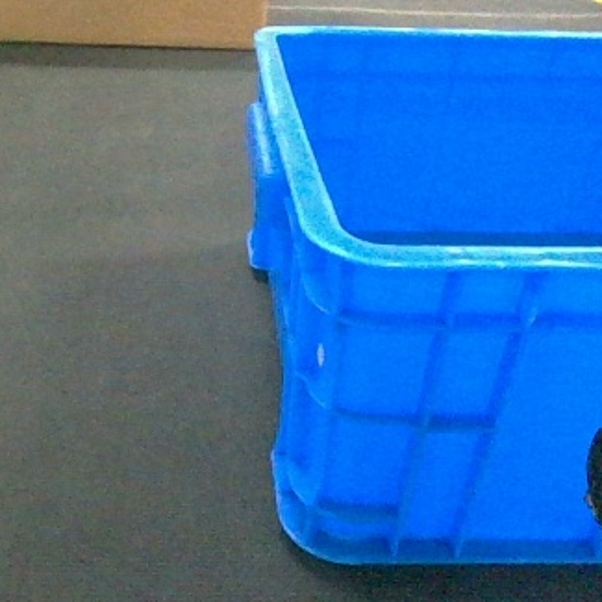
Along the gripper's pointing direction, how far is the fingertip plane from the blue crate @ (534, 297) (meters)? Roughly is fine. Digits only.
0.14
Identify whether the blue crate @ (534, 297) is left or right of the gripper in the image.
right
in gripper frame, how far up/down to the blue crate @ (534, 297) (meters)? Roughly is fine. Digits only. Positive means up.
-0.06
